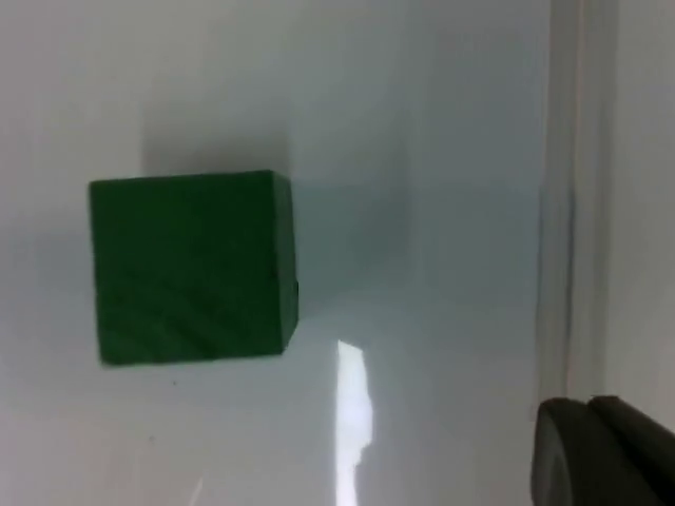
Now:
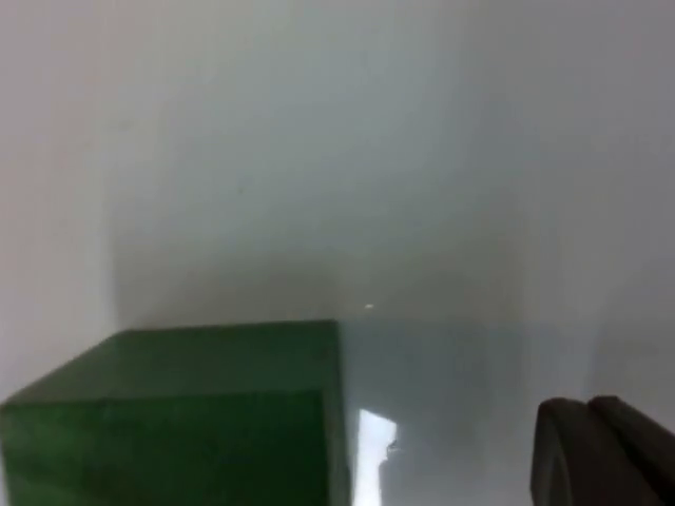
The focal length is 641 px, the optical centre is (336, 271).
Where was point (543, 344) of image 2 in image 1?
[427, 194]
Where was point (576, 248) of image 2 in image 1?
[447, 130]
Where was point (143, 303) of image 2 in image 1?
[163, 170]
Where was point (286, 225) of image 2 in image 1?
[259, 116]
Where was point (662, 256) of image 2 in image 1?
[501, 135]
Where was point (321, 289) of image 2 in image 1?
[282, 160]
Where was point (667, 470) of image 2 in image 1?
on the gripper
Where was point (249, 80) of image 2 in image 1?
[236, 20]
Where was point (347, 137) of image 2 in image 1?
[300, 58]
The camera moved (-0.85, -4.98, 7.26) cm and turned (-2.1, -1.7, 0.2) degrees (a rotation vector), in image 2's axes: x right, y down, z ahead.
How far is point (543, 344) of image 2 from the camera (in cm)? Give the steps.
Same point in image 1: (427, 194)
Lens distortion: small
With the camera's turn undone = (427, 194) rotated by (2.1, 1.7, -0.2) degrees = (447, 169)
Disparity in y = 169 - 344 = -175 px
Pixels from centre = 169 - 271 = -102 px
Depth = (focal length * move down - pixels from centre * move ahead) / disparity = (641 * (-4.98) - (-102) * 7.26) / (-175) = (-3192.18 - (-740.52)) / (-175) = -2451.66 / (-175) = 14.0 cm
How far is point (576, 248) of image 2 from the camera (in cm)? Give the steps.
Same point in image 1: (447, 130)
Lens distortion: small
With the camera's turn undone = (447, 130) rotated by (2.1, 1.7, -0.2) degrees = (467, 104)
Disparity in y = 104 - 248 = -144 px
Pixels from centre = 104 - 271 = -167 px
Depth = (focal length * move down - pixels from centre * move ahead) / disparity = (641 * (-4.98) - (-167) * 7.26) / (-144) = (-3192.18 - (-1212.42)) / (-144) = -1979.76 / (-144) = 13.7 cm
